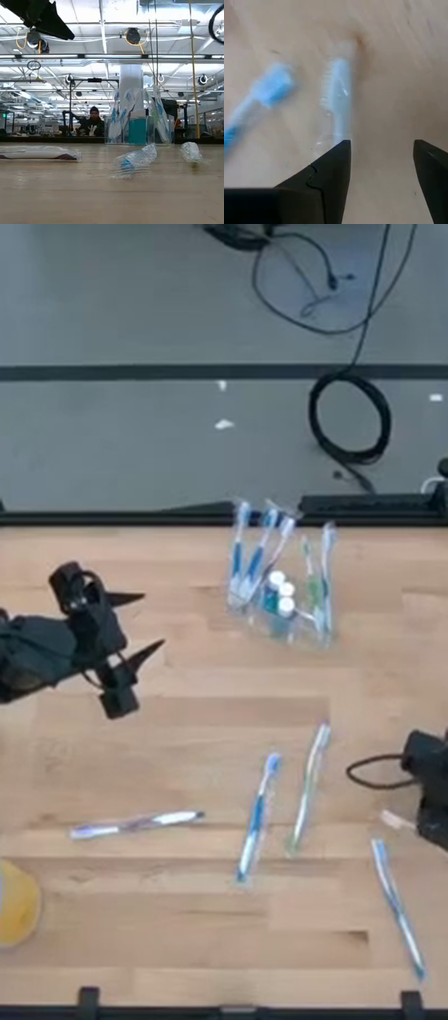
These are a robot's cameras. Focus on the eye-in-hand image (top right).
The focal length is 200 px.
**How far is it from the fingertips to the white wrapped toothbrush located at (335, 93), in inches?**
I'd put it at 1.8 inches.

